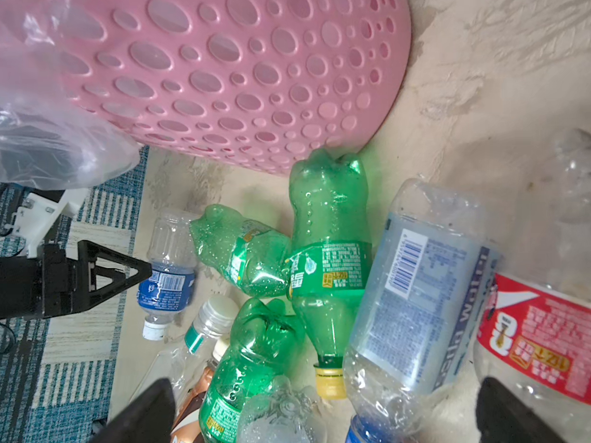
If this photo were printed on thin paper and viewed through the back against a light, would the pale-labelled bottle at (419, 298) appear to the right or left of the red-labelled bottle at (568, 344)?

Right

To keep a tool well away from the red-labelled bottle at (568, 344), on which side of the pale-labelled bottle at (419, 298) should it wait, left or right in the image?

Left

